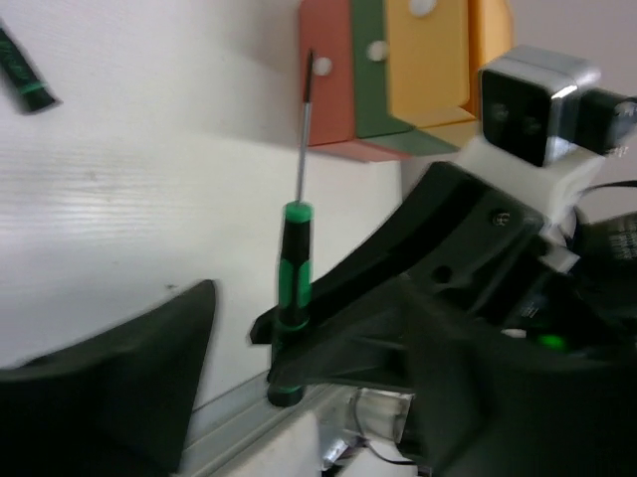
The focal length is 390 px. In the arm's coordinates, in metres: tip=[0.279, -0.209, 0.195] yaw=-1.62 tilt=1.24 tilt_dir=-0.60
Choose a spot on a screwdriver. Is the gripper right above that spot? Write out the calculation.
Screwdriver: at (295, 263)
Where the gripper would land: (301, 286)
Error right in the image ≈ -0.007 m
Error up in the image ≈ 0.010 m
Image right, in the arm's axes = (cos(yaw), sin(yaw)) = (cos(-1.62), sin(-1.62)) = (-0.049, -0.999)
Image up, in the arm's axes = (-sin(yaw), cos(yaw)) = (0.999, -0.049)
Move = error right · image right + error up · image up = -0.007 · (-0.049, -0.999) + 0.010 · (0.999, -0.049) = (0.010, 0.007) m
Target = tip + move = (0.279, -0.209) + (0.010, 0.007) = (0.289, -0.202) m
Distance to move = √(0.010² + 0.007²) = 0.012 m
Lined up (within 0.02 m)? 0.012 < 0.02, so yes
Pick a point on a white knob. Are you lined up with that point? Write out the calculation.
White knob: at (321, 69)
Where the gripper would land: (301, 286)
Error right in the image ≈ 0.261 m
Error up in the image ≈ 0.244 m
Image right, in the arm's axes = (cos(yaw), sin(yaw)) = (cos(-1.62), sin(-1.62)) = (-0.049, -0.999)
Image up, in the arm's axes = (-sin(yaw), cos(yaw)) = (0.999, -0.049)
Move = error right · image right + error up · image up = 0.261 · (-0.049, -0.999) + 0.244 · (0.999, -0.049) = (0.231, -0.273) m
Target = tip + move = (0.279, -0.209) + (0.231, -0.273) = (0.510, -0.482) m
Distance to move = √(0.231² + (-0.273)²) = 0.358 m
Lined up (within 0.02 m)? 0.358 ≥ 0.02, so no
